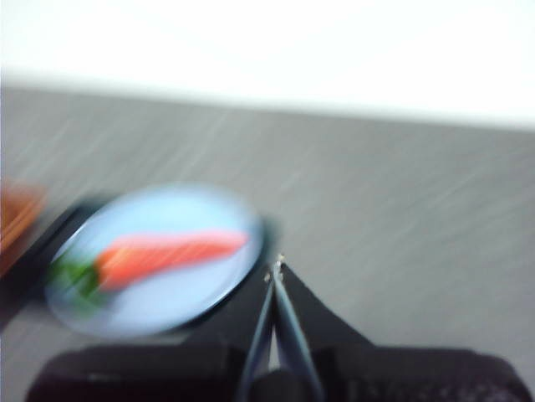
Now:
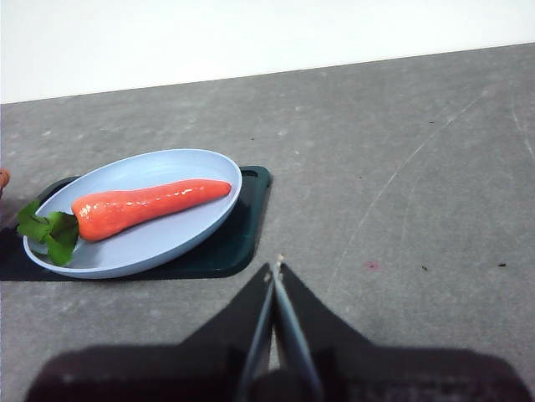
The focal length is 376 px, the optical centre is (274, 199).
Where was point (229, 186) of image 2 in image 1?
[242, 240]
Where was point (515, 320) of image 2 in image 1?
out of view
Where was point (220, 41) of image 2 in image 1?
[236, 66]
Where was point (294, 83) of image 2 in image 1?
[300, 122]
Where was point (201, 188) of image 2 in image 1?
[215, 244]
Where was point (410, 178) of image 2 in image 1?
[392, 260]
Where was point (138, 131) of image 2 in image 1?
[149, 149]
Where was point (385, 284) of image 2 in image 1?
hidden
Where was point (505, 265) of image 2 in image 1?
hidden
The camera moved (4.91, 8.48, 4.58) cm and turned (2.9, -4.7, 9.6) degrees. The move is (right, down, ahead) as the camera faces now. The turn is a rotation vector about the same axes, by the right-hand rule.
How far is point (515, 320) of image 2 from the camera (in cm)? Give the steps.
In image 1: out of view, so can't triangulate
Estimated depth ~ 23.2 cm
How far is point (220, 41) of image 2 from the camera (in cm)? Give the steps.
In image 1: (236, 66)
Lens distortion: small
Without the rotation = (236, 66) rotated by (-2.9, 4.7, -9.6) degrees = (248, 93)
Parallax in y = 93 - 41 = 52 px
Pixels from centre = 93 - 199 = -106 px
Depth = (focal length * move down - pixels from centre * move ahead) / parallax = (376 * 8.48 - (-106) * 4.58) / 52 = (3188.48 - (-485.48)) / 52 = 3673.96 / 52 = 70.7 cm
